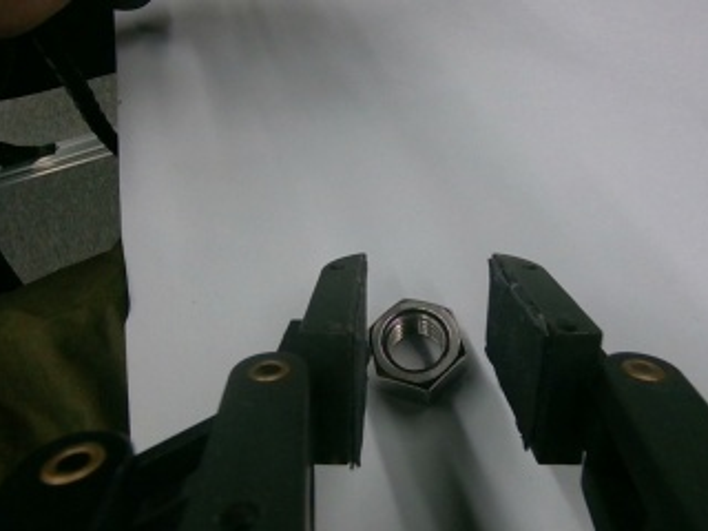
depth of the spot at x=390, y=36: 0.196m
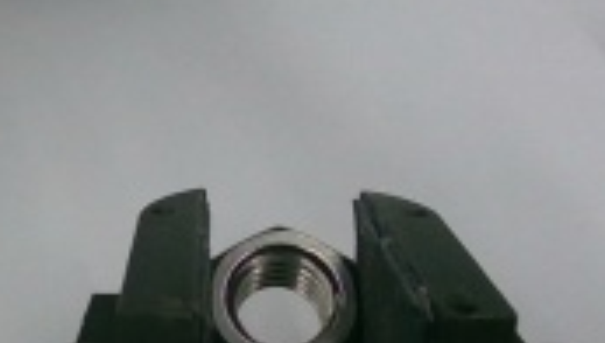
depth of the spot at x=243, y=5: 0.189m
